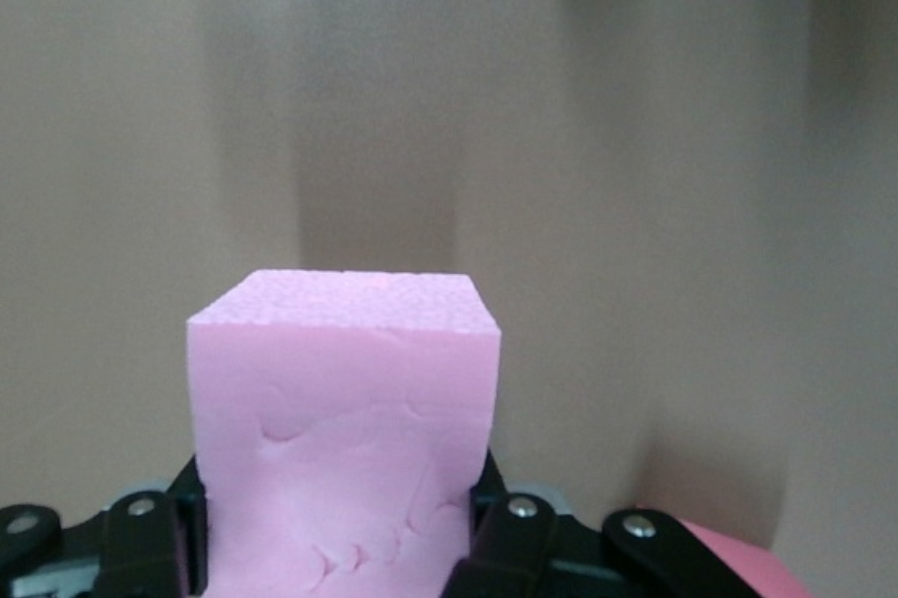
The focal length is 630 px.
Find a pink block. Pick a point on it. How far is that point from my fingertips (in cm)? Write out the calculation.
Where the fingertips would meet: pixel (347, 473), depth ≈ 16.4 cm
Pink block: pixel (344, 387), depth ≈ 11.9 cm
Ahead = object depth − fingertip depth = 11.9 − 16.4 = -4.5 cm
Right of the fingertips ≈ 0.2 cm
Down from the fingertips ≈ -3.4 cm
Straight-line distance = √(ahead² + right² + down²) = √((-4.5)² + 0.2² + (-3.4)²) = 5.6 cm
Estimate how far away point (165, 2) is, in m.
0.237
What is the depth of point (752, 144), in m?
0.235
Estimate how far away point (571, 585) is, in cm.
10.4
